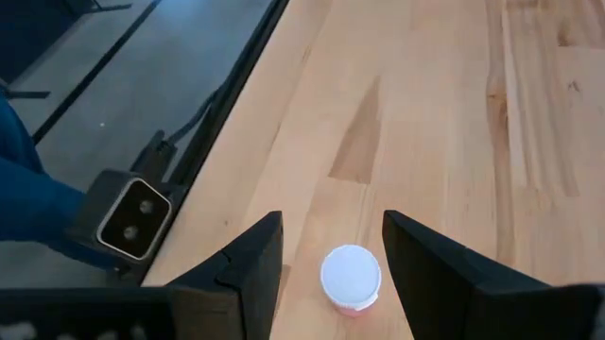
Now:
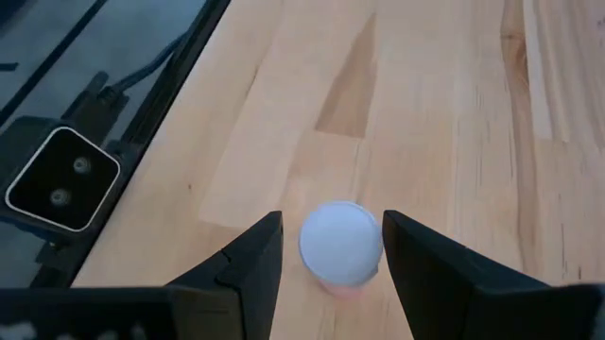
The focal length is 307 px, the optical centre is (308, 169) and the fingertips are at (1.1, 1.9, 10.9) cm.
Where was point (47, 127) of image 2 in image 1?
[124, 178]
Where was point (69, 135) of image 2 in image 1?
[140, 185]
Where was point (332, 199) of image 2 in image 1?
[343, 237]
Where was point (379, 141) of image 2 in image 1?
[382, 187]
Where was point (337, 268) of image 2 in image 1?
[348, 294]
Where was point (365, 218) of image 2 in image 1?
[371, 260]
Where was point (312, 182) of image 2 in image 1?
[327, 222]
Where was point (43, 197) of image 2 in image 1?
[120, 233]
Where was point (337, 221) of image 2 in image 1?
[348, 260]
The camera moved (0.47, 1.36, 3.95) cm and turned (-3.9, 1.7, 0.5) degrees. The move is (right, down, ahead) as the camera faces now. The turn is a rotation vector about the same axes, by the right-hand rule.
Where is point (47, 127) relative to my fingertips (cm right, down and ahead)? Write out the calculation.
Same point in image 1: (124, 178)
Lens distortion: small
Corrected for the turn = (124, 178) rotated by (3.9, -1.7, -0.5) degrees = (111, 159)
Disparity in x = 111 - 47 = 64 px
Pixels from centre = 111 - 308 = -197 px
Depth = (focal length · move right - pixels from centre · move ahead) / disparity = (307 · 0.47 - (-197) · 3.95) / 64 = (144.29 - (-778.15)) / 64 = 922.44 / 64 = 14.4 cm
Right of the camera ≈ -12.4 cm
Down from the camera ≈ -2.0 cm
Offset = (right, down, depth) - fingertips = (-12.4, -2.0, 14.4) - (1.1, 1.9, 10.9) = (-13.5, -3.9, 3.5) cm
If I closed now, would that point be between the fingertips? no
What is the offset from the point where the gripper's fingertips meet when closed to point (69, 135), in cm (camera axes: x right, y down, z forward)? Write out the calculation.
Same point in image 1: (140, 185)
Lens distortion: small
Corrected for the turn = (140, 185) rotated by (3.9, -1.7, -0.5) degrees = (128, 166)
Disparity in x = 128 - 69 = 59 px
Pixels from centre = 128 - 308 = -180 px
Depth = (focal length · move right - pixels from centre · move ahead) / disparity = (307 · 0.47 - (-180) · 3.95) / 59 = (144.29 - (-711)) / 59 = 855.29 / 59 = 14.5 cm
Right of the camera ≈ -11.5 cm
Down from the camera ≈ -1.6 cm
Offset = (right, down, depth) - fingertips = (-11.5, -1.6, 14.5) - (1.1, 1.9, 10.9) = (-12.6, -3.5, 3.6) cm
If I closed now, would that point be between the fingertips? no
